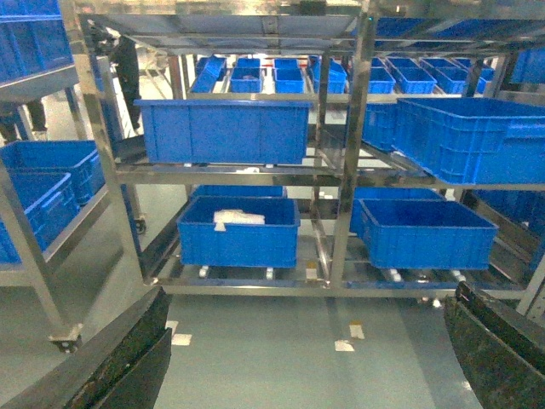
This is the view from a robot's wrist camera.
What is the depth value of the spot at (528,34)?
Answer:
954 millimetres.
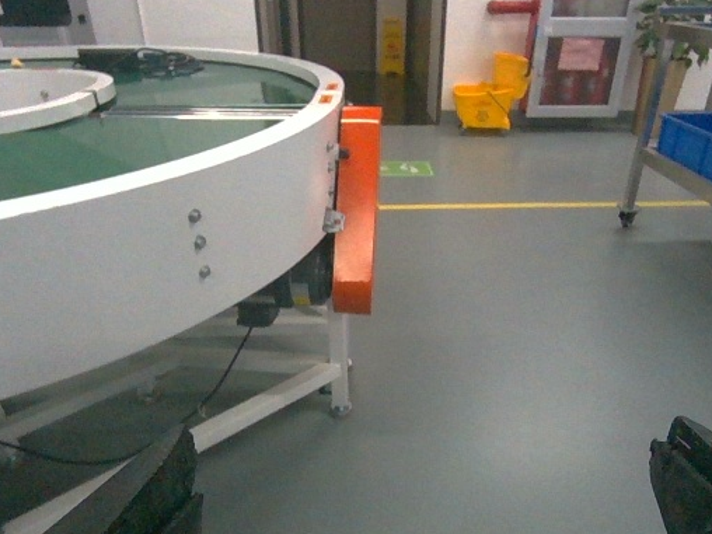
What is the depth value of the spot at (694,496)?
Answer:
87 millimetres.
